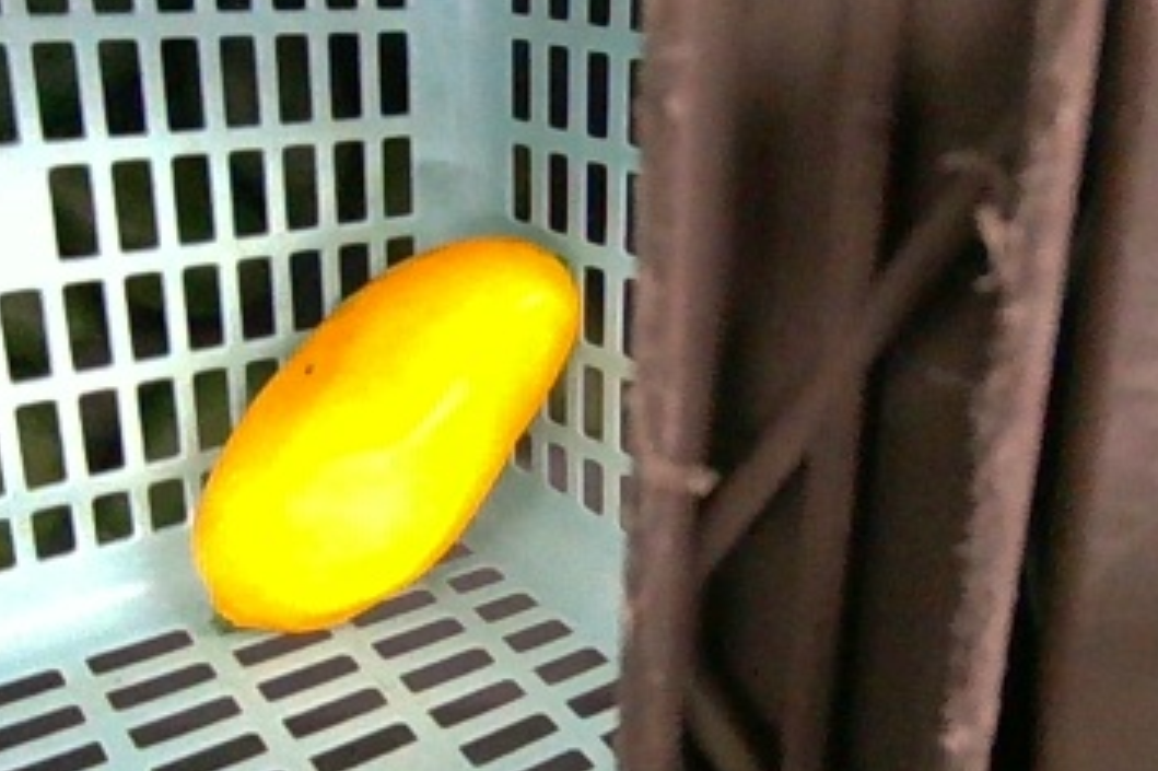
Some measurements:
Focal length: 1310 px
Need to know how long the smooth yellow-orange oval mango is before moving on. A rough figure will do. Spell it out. eleven centimetres
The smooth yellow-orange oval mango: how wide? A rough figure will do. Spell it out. six centimetres
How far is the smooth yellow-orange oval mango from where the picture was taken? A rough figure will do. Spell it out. twenty-nine centimetres
